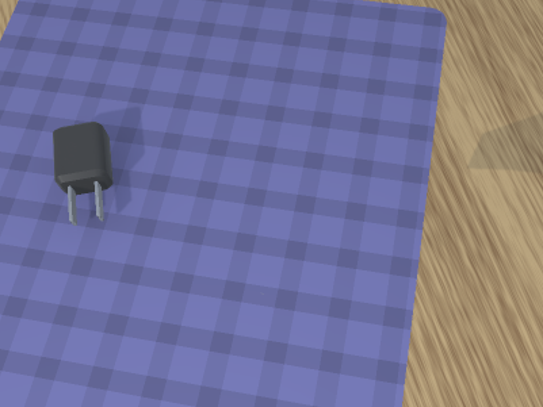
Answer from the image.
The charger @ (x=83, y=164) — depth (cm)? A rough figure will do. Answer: about 30 cm
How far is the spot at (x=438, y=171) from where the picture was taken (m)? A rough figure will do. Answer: about 0.31 m
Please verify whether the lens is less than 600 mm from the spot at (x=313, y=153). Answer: yes
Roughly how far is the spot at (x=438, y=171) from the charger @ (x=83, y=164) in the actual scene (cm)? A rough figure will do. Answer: about 17 cm
